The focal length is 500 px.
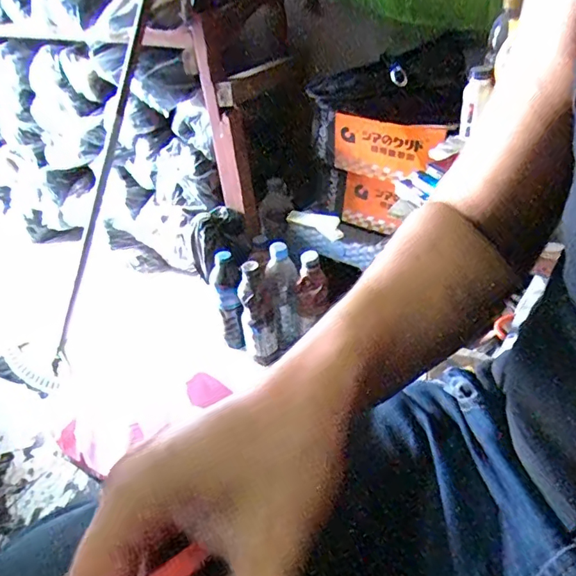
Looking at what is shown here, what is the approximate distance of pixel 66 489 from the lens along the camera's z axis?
82.3cm

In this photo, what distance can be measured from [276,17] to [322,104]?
10.38 inches

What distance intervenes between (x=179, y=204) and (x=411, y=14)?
0.537m

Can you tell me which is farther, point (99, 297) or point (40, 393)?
point (99, 297)

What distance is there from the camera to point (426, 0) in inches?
30.78

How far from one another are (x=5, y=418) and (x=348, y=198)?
76.1 cm

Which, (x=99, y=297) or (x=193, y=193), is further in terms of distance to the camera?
(x=99, y=297)

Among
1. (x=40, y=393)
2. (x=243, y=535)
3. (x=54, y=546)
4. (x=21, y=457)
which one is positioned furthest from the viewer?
(x=40, y=393)

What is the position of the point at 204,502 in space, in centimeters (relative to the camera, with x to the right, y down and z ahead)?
(-2.9, 7.6, 17.6)

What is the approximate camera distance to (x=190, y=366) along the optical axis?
1.217m

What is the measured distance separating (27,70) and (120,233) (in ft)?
1.268

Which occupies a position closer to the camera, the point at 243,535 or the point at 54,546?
the point at 243,535

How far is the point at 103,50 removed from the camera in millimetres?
886

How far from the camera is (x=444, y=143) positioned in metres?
0.748

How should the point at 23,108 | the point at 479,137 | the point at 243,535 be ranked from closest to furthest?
the point at 243,535 → the point at 479,137 → the point at 23,108

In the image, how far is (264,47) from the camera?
0.962 meters

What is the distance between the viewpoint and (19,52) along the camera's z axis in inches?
38.96

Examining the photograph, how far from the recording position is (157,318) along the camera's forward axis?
124.7cm

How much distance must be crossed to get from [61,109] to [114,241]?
307mm

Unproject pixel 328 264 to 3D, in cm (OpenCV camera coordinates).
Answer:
(7.7, -4.5, 96.5)

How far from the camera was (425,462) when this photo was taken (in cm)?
34.4

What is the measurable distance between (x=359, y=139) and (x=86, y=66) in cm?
52.1

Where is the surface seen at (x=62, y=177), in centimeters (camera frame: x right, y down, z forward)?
(-56.8, -27.9, 126.2)
